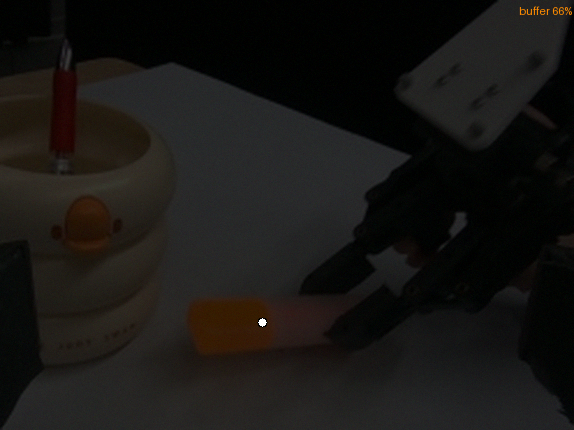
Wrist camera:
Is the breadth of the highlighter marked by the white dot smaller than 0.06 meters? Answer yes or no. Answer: yes
